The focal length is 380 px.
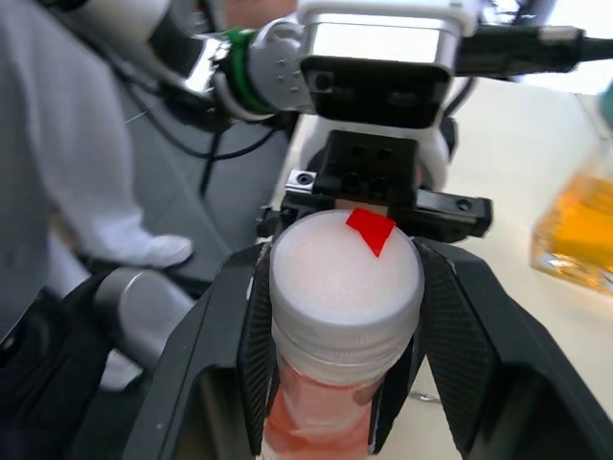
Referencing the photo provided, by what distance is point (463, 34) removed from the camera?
96 millimetres

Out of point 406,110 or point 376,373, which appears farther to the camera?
point 406,110

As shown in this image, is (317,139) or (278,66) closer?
(317,139)

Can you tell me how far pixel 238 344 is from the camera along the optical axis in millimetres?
61

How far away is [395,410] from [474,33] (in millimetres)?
112

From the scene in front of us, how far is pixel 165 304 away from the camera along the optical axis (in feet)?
1.423

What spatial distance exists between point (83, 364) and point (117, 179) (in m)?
0.670

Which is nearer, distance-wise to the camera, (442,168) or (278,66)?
(442,168)

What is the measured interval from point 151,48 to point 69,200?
753mm

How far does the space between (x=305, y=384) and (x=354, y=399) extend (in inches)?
0.56

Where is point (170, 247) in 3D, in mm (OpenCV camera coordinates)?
(-394, 64, 1104)

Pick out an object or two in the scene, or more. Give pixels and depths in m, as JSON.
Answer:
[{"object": "white cap", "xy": [345, 273], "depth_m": 0.086}]

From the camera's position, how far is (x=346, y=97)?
0.117 metres

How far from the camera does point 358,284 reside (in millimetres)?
84

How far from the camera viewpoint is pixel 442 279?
0.259 feet

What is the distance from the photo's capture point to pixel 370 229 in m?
0.094

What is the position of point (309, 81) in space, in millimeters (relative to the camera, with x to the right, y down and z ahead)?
(1, -43, 113)

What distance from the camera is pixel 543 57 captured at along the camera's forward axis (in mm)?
97
